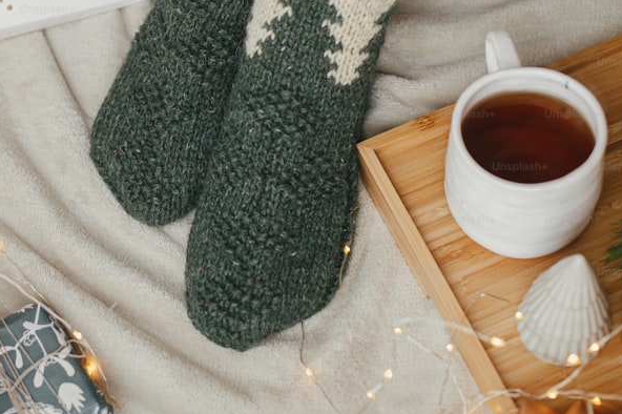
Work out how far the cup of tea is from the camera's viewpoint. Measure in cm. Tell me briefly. I'd say 75.3 cm.
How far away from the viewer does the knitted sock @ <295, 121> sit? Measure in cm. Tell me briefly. It's roughly 83.6 cm from the lens.
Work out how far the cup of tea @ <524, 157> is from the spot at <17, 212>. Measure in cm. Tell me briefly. Looks like 33.5 cm.
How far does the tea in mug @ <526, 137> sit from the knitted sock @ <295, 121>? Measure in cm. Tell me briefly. My estimate is 14.4 cm.
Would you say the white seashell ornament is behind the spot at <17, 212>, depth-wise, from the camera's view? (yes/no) no
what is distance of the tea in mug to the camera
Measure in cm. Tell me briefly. About 75.7 cm from the camera.
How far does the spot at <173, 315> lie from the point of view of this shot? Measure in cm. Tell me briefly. Estimated at 86.2 cm.
